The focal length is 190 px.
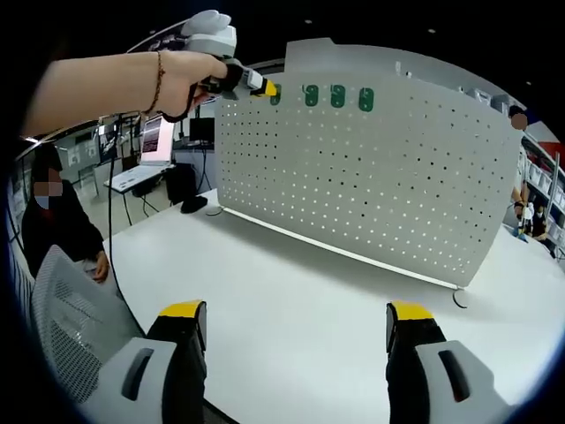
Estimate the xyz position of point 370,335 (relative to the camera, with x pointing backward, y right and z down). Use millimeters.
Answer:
(-218, 113, 174)

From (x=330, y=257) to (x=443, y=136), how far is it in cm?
32.5

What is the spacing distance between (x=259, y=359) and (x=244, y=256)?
0.219 m

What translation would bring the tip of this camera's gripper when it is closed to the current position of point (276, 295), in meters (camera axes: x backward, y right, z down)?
(-0.160, -0.039, 0.074)

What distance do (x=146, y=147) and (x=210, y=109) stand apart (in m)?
4.289

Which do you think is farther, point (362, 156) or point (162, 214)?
point (162, 214)

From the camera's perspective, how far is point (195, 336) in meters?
0.067

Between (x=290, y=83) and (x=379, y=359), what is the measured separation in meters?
0.495

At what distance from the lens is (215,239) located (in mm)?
414

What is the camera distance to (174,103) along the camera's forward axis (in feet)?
0.421

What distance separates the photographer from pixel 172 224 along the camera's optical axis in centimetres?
45.5

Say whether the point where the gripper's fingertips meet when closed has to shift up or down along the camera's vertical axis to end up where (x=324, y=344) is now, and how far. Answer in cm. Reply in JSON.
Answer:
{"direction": "down", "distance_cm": 11.8}

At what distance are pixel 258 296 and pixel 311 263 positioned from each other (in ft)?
0.423

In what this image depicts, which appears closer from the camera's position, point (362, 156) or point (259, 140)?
point (362, 156)

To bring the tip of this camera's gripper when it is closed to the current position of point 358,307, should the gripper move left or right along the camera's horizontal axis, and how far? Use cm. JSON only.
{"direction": "right", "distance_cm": 9.6}

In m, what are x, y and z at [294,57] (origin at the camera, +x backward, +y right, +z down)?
(-2.224, 0.012, -2.603)

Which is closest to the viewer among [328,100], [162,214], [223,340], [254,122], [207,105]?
[223,340]

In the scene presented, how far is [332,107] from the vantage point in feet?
0.947

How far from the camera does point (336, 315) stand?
0.255m

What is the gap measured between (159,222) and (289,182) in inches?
16.31

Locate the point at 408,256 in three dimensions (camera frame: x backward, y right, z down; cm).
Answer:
(-31.8, 23.0, 7.9)

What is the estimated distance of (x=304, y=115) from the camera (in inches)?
12.64

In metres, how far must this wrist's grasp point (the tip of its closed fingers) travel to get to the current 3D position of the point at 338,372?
0.153

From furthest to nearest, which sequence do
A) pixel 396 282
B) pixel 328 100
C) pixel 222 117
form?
pixel 222 117 > pixel 396 282 > pixel 328 100

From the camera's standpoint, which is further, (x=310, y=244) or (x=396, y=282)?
(x=310, y=244)

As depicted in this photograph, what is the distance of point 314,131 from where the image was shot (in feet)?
1.064

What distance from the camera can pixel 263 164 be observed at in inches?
16.28
